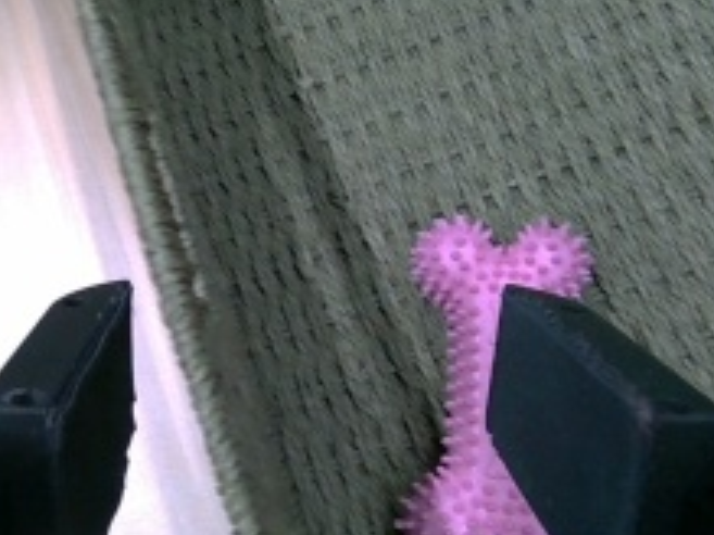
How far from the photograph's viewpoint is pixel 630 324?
10.46 inches

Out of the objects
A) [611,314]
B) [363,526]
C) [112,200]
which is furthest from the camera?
[112,200]

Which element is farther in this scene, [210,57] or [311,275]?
[210,57]

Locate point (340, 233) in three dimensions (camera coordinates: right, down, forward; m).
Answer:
(-0.007, -0.013, 0.278)

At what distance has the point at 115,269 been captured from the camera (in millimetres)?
282

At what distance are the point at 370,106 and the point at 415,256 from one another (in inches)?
2.95

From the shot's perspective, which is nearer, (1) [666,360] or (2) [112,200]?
(1) [666,360]

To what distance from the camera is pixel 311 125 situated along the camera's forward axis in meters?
0.293

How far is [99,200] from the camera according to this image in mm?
291

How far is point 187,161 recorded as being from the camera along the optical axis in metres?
0.289

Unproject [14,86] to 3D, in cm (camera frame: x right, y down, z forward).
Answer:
(-15.9, -8.5, 31.1)

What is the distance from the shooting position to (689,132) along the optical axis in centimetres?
28.5

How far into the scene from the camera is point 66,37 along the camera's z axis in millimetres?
317

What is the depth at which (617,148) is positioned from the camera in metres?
0.285

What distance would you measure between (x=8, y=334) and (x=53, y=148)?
8.5 centimetres

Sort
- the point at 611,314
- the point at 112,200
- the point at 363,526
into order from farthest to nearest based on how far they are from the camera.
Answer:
the point at 112,200 → the point at 611,314 → the point at 363,526

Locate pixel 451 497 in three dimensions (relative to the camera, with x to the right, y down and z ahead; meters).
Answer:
(0.028, 0.070, 0.222)

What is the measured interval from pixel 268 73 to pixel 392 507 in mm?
181

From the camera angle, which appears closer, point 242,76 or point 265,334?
point 265,334

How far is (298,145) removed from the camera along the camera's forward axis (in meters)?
0.290

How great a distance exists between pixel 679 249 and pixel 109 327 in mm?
237

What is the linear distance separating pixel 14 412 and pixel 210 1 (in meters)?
0.283

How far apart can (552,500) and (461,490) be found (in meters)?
0.138
